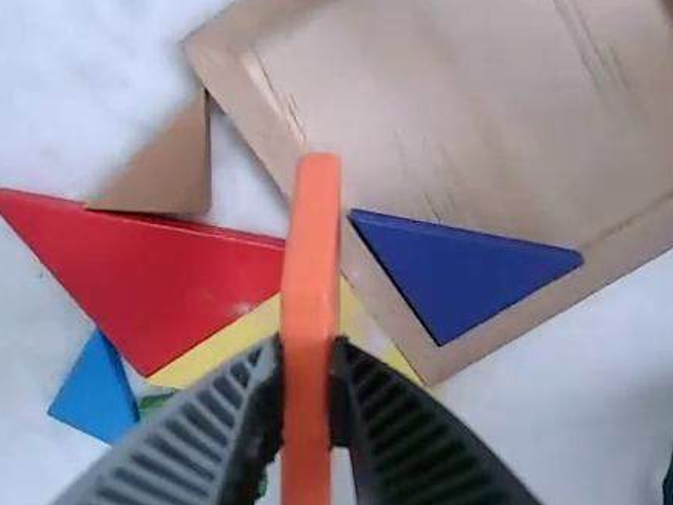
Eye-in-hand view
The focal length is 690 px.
To grasp the small light-blue triangle near (94, 392), the gripper must open about 0.9in.
From where the picture was taken, the large red triangle near (152, 263) is about 7.8in away.
In this image, the depth of the square wooden tray near (503, 56) is roughly 7.3in.
